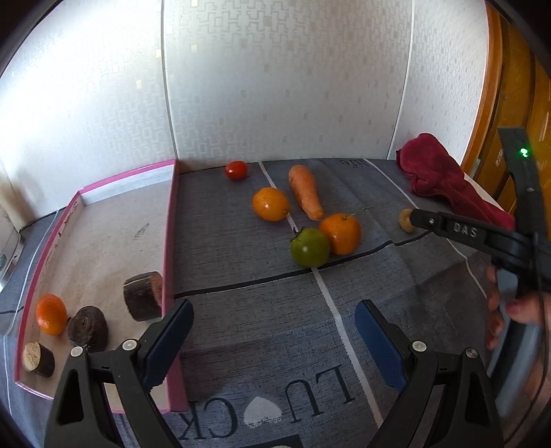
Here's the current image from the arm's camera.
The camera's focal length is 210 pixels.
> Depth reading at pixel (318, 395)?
The camera is 10.9 cm from pixel (318, 395).
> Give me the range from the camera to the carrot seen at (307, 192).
Looks like 22.5 cm.
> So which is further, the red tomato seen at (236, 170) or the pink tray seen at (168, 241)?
The red tomato is deeper.
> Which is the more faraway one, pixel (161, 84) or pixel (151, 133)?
I think pixel (151, 133).
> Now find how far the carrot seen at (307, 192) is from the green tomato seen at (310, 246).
I get 8.5 cm.
